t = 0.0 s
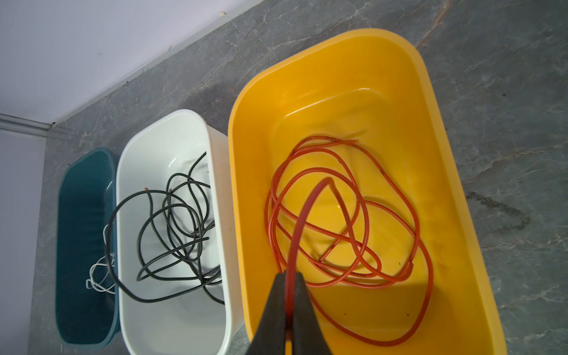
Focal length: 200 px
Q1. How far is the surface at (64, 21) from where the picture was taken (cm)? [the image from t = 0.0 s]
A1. The depth is 31.4cm.

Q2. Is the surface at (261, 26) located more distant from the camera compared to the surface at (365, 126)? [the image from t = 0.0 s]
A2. yes

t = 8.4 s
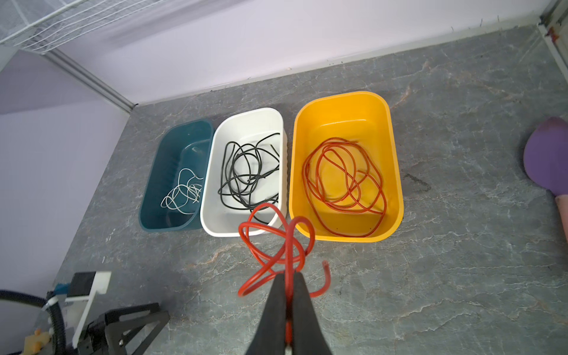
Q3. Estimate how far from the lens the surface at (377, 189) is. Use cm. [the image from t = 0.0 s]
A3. Depth: 19.0cm.

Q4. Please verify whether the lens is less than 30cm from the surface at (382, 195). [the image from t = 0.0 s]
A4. yes

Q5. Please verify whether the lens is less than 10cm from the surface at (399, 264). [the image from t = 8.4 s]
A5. no

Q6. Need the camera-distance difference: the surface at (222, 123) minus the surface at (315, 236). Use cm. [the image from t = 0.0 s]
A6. Just about 7.6cm.

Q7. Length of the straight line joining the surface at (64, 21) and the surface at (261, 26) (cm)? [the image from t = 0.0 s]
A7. Roughly 32.2cm in a straight line.

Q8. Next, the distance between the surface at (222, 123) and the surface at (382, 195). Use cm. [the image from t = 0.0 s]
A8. 22.3cm or so.

